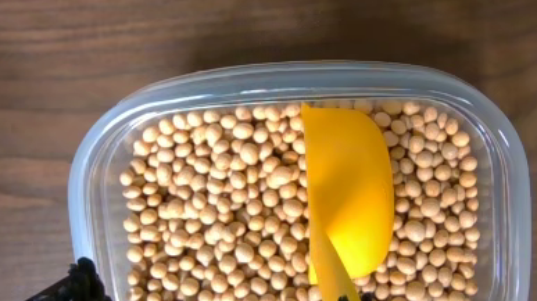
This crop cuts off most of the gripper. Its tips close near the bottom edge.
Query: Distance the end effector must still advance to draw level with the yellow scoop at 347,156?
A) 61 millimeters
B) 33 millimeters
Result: A
